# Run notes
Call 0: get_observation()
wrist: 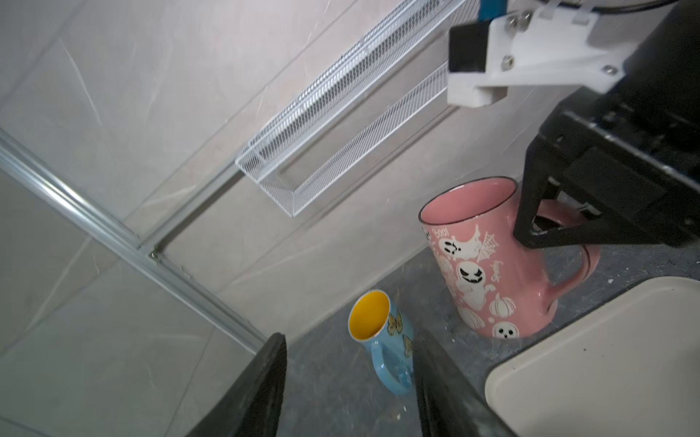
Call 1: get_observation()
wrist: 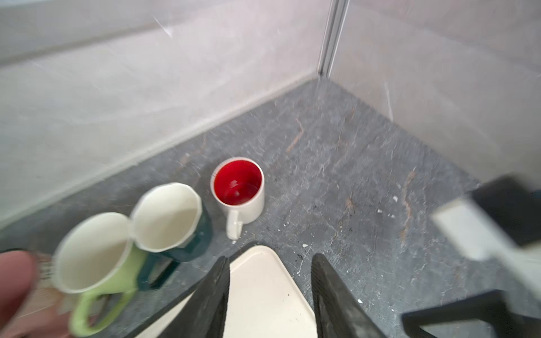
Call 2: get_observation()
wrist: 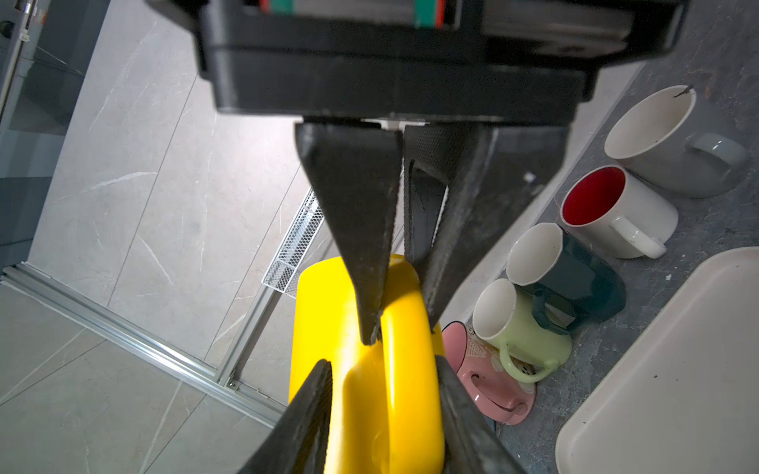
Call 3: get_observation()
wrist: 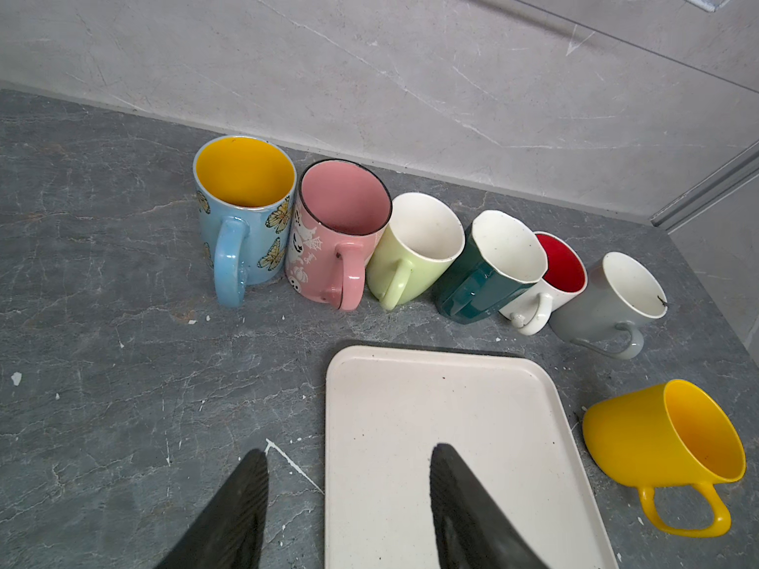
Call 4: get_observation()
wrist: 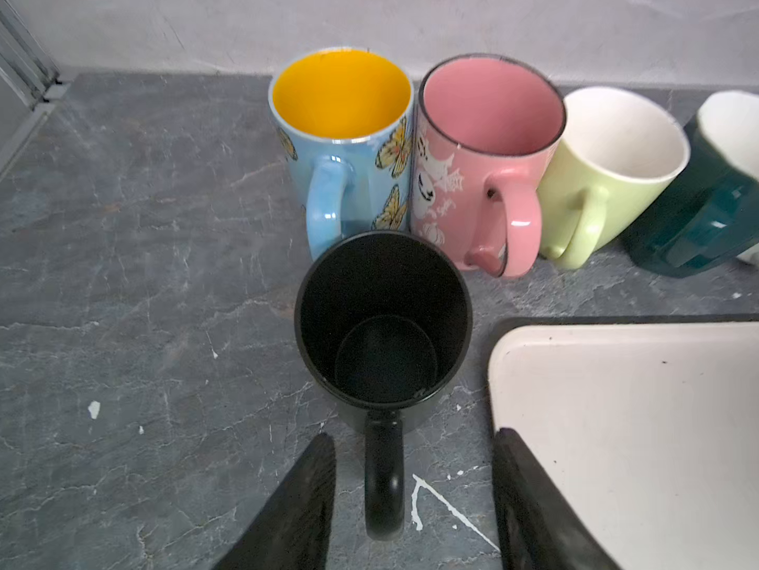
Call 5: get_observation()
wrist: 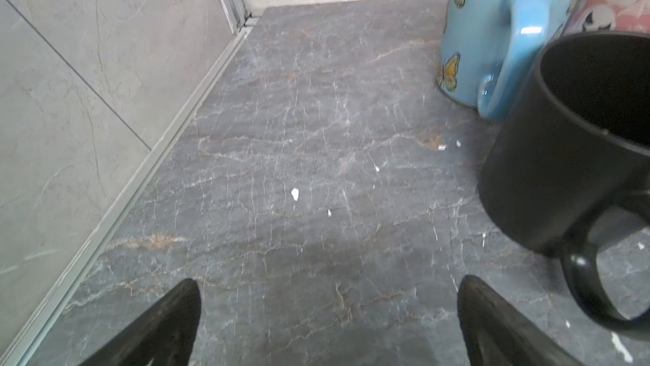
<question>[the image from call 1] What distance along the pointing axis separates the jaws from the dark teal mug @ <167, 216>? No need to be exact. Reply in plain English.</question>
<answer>142 millimetres along the approach axis.</answer>
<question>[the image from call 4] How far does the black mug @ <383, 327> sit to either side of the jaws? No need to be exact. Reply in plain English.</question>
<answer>About 19 millimetres left, I think.</answer>
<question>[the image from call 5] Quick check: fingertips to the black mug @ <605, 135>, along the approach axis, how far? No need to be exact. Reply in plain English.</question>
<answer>30 millimetres.</answer>
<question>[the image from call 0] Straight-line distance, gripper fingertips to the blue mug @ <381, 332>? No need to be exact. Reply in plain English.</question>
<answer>The blue mug @ <381, 332> is 300 millimetres away.</answer>
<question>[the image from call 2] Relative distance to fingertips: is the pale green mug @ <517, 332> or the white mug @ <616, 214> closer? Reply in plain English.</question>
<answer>The answer is the pale green mug.</answer>
